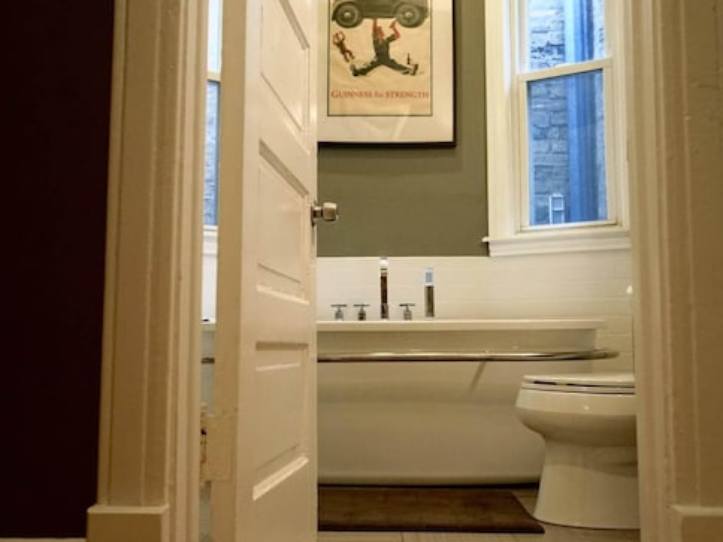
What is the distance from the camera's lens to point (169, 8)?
1060 mm

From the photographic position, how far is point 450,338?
8.36 ft

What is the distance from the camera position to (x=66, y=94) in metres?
1.08

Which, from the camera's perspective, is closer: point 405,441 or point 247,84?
point 247,84

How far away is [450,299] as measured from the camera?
3.17 metres

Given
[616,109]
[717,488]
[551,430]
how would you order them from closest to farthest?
[717,488], [551,430], [616,109]

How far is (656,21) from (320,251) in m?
2.24

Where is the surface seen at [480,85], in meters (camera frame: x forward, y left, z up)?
(3.28, -0.59, 0.92)

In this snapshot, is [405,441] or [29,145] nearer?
[29,145]

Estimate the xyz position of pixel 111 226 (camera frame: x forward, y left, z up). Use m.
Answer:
(1.04, 0.40, 0.07)

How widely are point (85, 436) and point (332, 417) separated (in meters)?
1.58

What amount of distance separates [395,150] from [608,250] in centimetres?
112

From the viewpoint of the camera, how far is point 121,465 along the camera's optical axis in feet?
3.27

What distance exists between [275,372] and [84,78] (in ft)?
2.27

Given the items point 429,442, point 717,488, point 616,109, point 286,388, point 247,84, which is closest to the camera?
point 717,488

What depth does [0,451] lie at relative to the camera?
1035 mm

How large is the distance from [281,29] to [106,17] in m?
0.54

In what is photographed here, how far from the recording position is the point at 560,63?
3.24 meters

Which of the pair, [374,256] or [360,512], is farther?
[374,256]

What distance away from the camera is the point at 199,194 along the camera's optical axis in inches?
43.4

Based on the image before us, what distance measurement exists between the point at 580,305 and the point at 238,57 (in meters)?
2.23

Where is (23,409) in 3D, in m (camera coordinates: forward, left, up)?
(1.04, 0.54, -0.22)

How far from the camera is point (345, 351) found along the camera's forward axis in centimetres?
254
